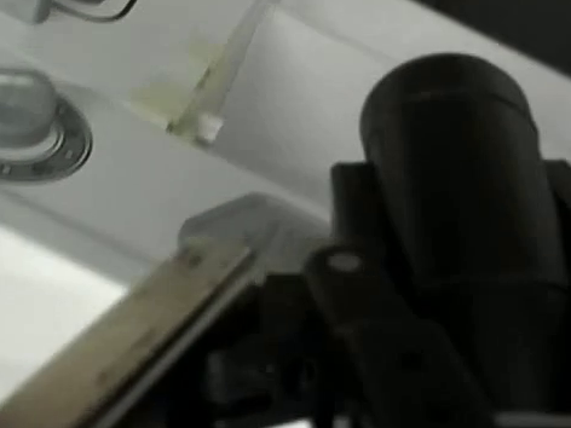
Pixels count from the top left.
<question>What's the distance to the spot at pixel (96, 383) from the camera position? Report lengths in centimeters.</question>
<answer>Roughly 10.7 cm.</answer>
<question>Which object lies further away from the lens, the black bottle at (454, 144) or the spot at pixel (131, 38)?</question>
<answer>The spot at pixel (131, 38).</answer>
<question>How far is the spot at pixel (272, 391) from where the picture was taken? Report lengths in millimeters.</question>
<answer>Roughly 121 mm.</answer>
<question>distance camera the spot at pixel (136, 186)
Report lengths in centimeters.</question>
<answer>Roughly 28.1 cm.</answer>
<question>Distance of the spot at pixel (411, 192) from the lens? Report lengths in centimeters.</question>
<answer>Roughly 14.8 cm.</answer>
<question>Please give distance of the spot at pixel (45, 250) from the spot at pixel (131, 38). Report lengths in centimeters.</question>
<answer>Roughly 14.1 cm.</answer>
